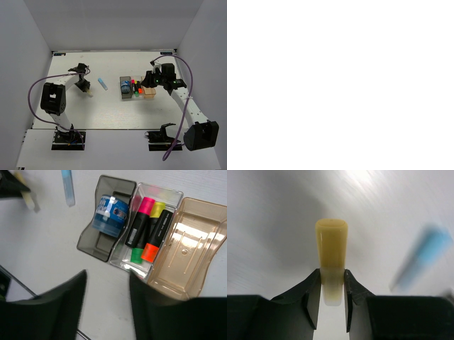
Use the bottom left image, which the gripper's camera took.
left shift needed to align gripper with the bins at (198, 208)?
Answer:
No
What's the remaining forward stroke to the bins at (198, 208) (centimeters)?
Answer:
It's 13.1 cm.
